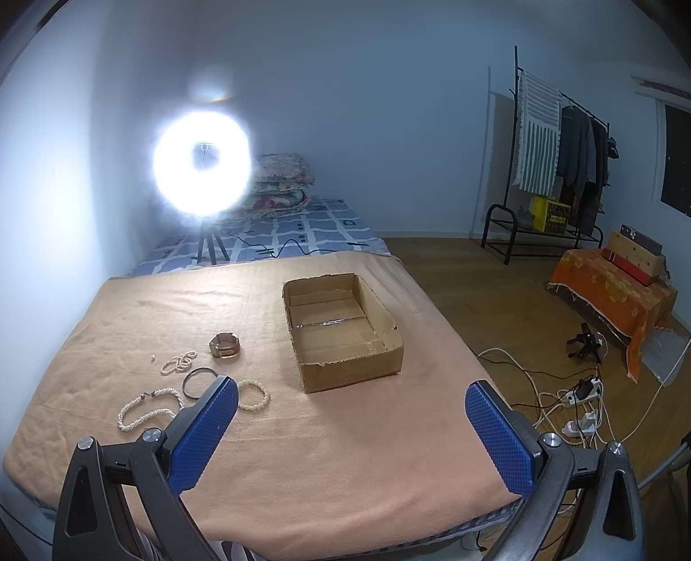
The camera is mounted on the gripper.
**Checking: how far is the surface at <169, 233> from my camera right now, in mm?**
1222

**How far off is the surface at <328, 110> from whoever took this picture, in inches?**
62.4

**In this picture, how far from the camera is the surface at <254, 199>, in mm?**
1319

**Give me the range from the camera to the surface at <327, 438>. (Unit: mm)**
329

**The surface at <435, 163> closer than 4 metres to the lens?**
Yep.

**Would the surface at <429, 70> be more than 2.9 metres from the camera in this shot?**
Nope.

